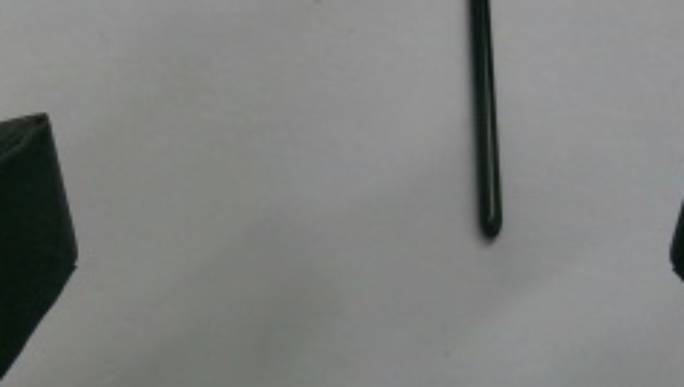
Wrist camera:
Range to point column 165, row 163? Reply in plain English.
15.9 centimeters or so.
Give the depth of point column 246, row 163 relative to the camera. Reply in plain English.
The depth is 16.1 centimeters.
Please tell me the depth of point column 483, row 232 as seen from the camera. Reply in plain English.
Roughly 15.9 centimeters from the viewpoint.
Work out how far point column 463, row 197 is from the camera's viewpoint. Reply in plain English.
Close to 16.3 centimeters.
